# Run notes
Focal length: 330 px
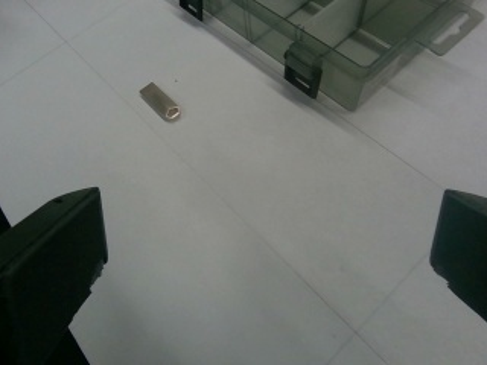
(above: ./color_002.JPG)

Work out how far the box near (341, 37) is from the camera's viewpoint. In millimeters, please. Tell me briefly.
Around 234 millimeters.
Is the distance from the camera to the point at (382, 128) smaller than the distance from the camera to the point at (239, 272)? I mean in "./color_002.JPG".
Nope.
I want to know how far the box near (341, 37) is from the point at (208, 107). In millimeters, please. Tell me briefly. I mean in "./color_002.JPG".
Looks like 106 millimeters.
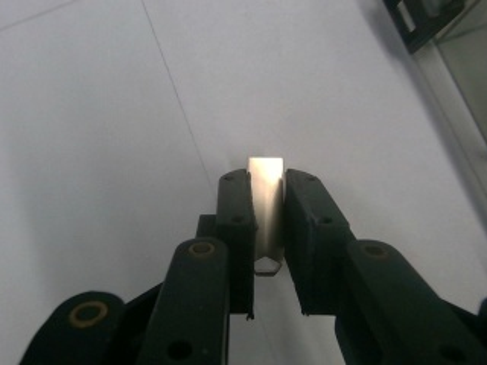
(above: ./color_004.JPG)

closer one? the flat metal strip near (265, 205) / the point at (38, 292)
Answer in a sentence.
It's the flat metal strip near (265, 205).
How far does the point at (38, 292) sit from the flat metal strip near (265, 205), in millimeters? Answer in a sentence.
I get 95 millimeters.
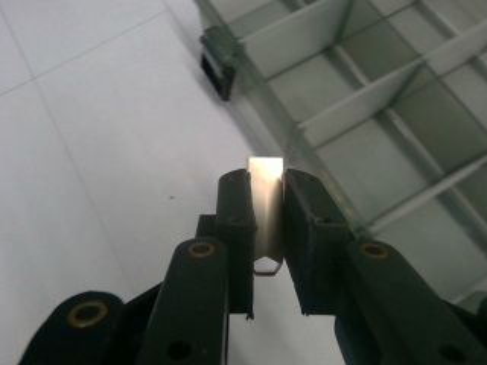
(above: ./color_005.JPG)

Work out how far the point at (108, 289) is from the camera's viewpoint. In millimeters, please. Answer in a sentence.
It's 158 millimeters away.
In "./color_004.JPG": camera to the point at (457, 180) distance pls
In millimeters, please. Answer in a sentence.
Its depth is about 121 millimeters.
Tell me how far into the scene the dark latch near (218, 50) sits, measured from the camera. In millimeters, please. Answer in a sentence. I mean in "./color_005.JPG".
I'd estimate 155 millimeters.
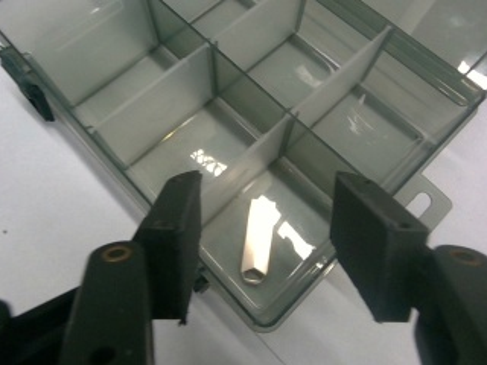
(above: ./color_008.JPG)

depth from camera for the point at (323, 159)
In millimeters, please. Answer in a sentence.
I'd estimate 139 millimeters.
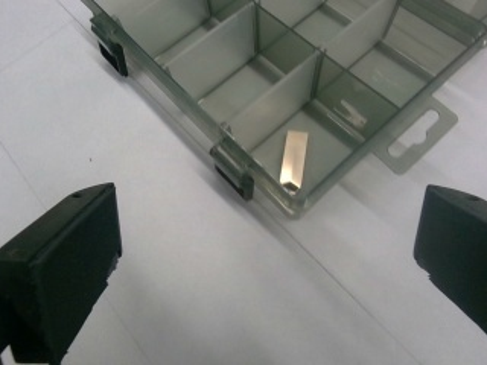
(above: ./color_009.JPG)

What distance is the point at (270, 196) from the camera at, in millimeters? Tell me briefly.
About 166 millimeters from the camera.
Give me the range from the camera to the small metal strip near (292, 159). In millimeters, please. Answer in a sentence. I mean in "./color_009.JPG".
Its depth is about 183 millimeters.
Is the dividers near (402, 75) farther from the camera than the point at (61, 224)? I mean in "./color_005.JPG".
Nope.
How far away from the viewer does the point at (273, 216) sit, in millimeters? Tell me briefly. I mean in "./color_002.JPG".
Close to 190 millimeters.
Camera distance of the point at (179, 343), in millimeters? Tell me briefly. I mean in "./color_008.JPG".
Depth: 141 millimeters.
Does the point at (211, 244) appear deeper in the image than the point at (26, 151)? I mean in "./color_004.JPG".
Nope.
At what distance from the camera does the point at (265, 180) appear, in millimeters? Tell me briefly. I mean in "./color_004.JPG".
Approximately 95 millimeters.
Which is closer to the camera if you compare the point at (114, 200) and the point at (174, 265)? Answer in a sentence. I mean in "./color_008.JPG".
The point at (174, 265) is closest.
